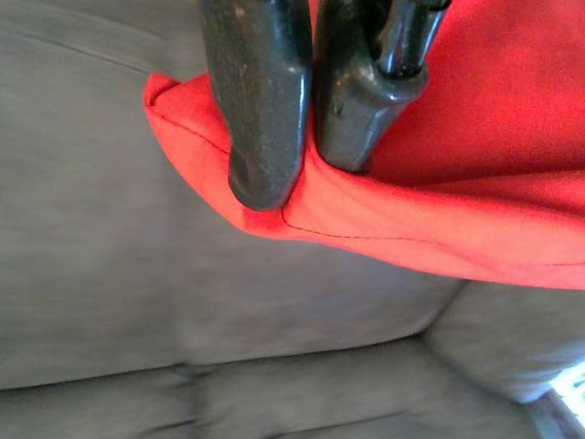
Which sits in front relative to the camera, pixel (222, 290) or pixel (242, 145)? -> pixel (242, 145)
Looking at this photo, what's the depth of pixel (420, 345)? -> 81.2 cm
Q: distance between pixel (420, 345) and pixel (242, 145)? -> 85.6 cm
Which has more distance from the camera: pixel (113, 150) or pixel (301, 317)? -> pixel (301, 317)
